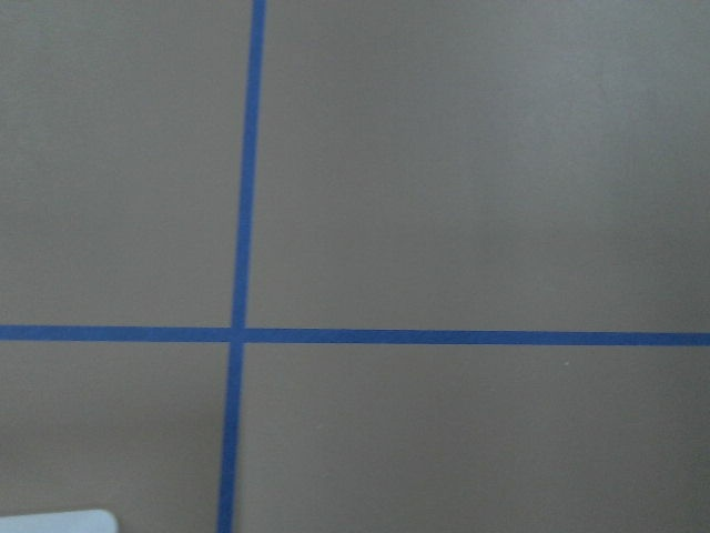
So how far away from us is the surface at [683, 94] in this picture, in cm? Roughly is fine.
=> 43 cm, roughly.
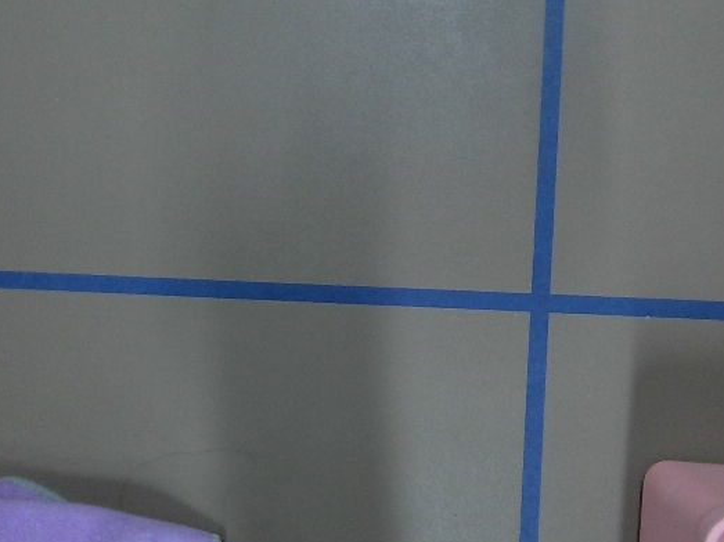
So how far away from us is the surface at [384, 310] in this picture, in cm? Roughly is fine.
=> 35 cm, roughly.
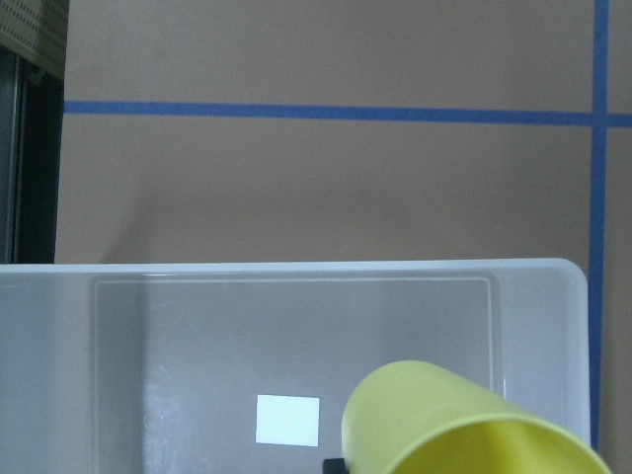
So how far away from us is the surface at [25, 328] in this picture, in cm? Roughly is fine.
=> 34 cm, roughly.
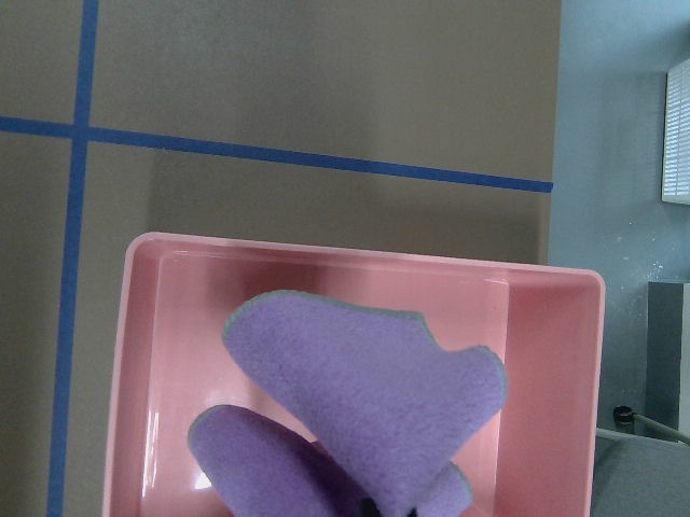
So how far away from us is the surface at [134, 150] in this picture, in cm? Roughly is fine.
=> 37 cm, roughly.
